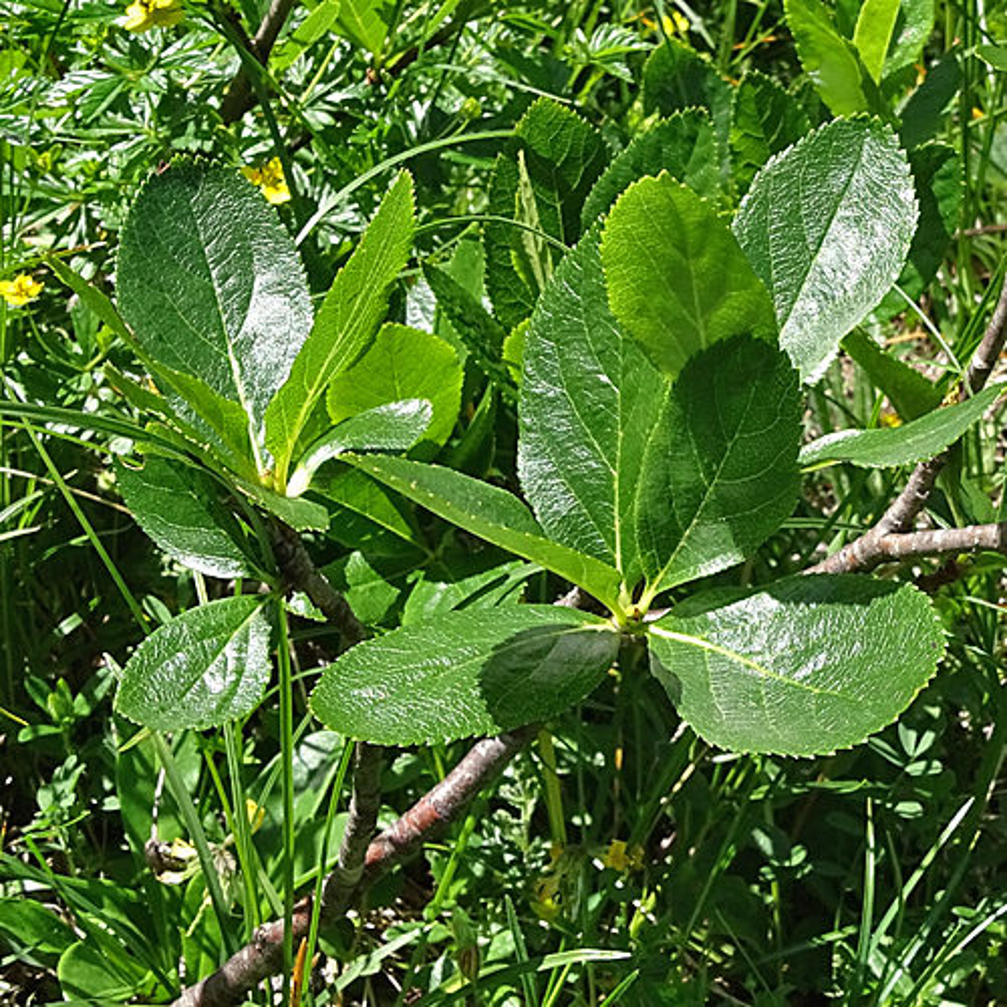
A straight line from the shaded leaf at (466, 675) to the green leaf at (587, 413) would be 5.8 centimetres long.
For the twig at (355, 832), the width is 0.6 centimetres.
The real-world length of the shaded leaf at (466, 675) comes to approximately 5.8 centimetres.
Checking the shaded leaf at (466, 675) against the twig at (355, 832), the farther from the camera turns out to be the twig.
